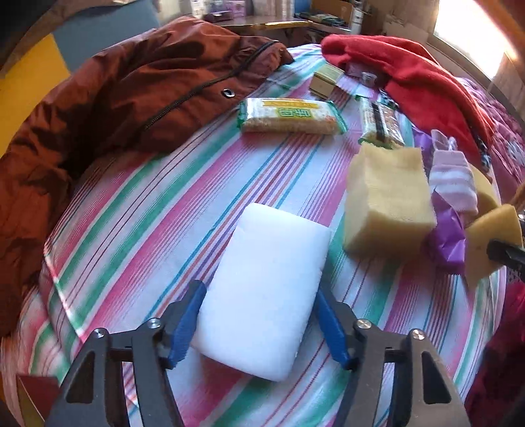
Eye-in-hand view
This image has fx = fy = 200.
Query: Give me the width of the white sponge, please.
(A) 9 cm
(B) 6 cm
(C) 13 cm
(D) 19 cm
Result: B
Query: Of the two, the striped tablecloth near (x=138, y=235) and the white sponge, which is closest to the camera?
(A) the white sponge
(B) the striped tablecloth
Result: A
